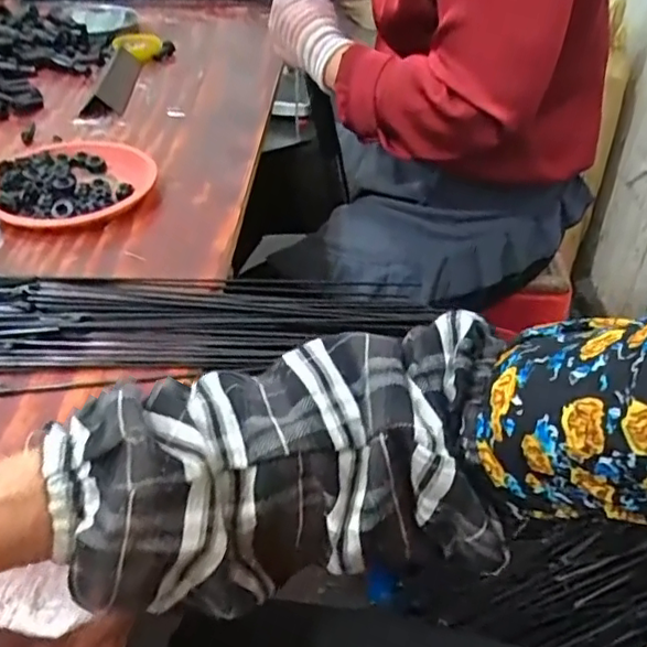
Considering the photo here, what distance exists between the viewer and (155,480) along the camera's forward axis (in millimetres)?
244

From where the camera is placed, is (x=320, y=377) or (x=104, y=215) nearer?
(x=320, y=377)

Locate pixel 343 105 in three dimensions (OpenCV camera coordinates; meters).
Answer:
(0.023, -0.246, 0.739)

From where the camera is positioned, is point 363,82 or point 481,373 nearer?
point 481,373

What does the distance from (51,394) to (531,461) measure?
1.048 feet

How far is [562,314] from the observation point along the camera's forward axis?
1003 mm

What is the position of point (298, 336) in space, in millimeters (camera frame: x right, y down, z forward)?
(-18, 10, 477)

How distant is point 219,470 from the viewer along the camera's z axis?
276 mm

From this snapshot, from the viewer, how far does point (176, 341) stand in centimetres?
47.1

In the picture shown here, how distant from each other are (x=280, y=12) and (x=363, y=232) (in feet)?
0.899

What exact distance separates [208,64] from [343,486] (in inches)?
31.85

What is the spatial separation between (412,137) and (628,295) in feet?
4.065

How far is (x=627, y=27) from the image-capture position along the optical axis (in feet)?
4.610

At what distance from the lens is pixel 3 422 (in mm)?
422

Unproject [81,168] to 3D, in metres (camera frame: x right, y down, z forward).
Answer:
(-0.244, -0.157, 0.667)

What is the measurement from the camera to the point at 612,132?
68.46 inches

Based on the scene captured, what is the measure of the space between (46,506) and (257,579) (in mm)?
114

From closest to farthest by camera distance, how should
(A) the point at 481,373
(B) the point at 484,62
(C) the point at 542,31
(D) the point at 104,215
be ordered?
(A) the point at 481,373, (D) the point at 104,215, (C) the point at 542,31, (B) the point at 484,62

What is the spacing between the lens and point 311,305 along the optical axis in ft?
1.685

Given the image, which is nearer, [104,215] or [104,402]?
[104,402]

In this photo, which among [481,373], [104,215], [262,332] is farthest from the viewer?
[104,215]

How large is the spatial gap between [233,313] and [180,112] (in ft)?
1.312

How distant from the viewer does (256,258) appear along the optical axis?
1285 mm
